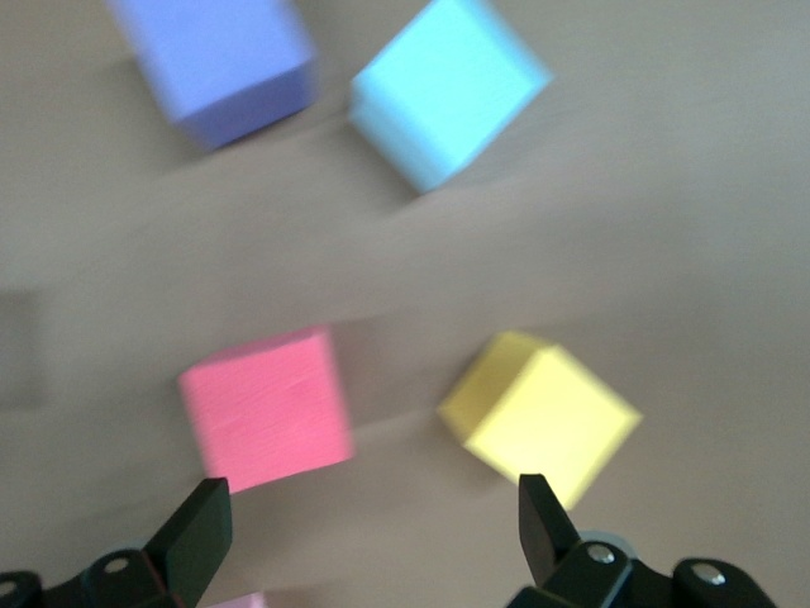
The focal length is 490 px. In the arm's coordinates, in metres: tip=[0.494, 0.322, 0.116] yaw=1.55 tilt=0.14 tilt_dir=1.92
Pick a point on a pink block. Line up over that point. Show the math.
Pink block: pixel (266, 408)
Going straight down, the gripper lands at: (360, 395)
Error right in the image ~ -0.044 m
Error up in the image ~ 0.010 m (as if seen from straight overhead; perspective puts the point's pixel below the landing spot)
Image right, in the arm's axes = (cos(yaw), sin(yaw)) = (cos(1.55), sin(1.55)) = (0.021, 1.000)
Image up, in the arm's axes = (-sin(yaw), cos(yaw)) = (-1.000, 0.021)
Move = error right * image right + error up * image up = -0.044 * (0.021, 1.000) + 0.010 * (-1.000, 0.021) = (-0.011, -0.044) m
Target = tip + move = (0.494, 0.322) + (-0.011, -0.044) = (0.483, 0.278) m
Distance to move = sqrt((-0.011)**2 + (-0.044)**2) = 0.045 m
Lined up before the move (within 0.02 m)? 0.045 >= 0.02, so no
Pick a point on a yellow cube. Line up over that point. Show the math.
Yellow cube: pixel (527, 408)
Going straight down, the gripper lands at: (360, 395)
Error right in the image ~ 0.079 m
Error up in the image ~ 0.004 m
Image right, in the arm's axes = (cos(yaw), sin(yaw)) = (cos(1.55), sin(1.55)) = (0.021, 1.000)
Image up, in the arm's axes = (-sin(yaw), cos(yaw)) = (-1.000, 0.021)
Move = error right * image right + error up * image up = 0.079 * (0.021, 1.000) + 0.004 * (-1.000, 0.021) = (-0.002, 0.079) m
Target = tip + move = (0.494, 0.322) + (-0.002, 0.079) = (0.492, 0.401) m
Distance to move = sqrt((-0.002)**2 + 0.079**2) = 0.079 m
Lined up before the move (within 0.02 m)? 0.079 >= 0.02, so no
